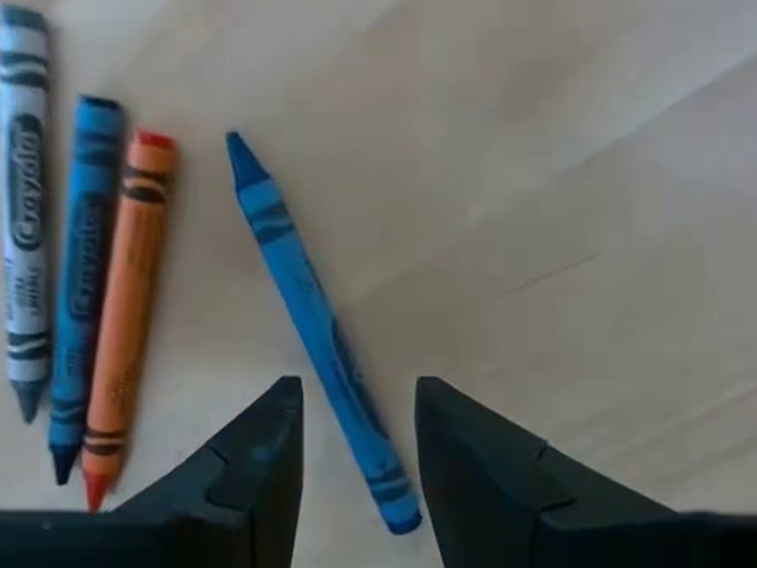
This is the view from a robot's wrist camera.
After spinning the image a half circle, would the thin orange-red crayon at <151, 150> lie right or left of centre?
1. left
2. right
2
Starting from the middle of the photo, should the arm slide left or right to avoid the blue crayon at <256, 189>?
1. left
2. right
2
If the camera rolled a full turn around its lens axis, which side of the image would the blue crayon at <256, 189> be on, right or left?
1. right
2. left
2
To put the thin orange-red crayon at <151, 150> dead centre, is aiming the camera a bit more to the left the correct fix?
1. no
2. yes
2
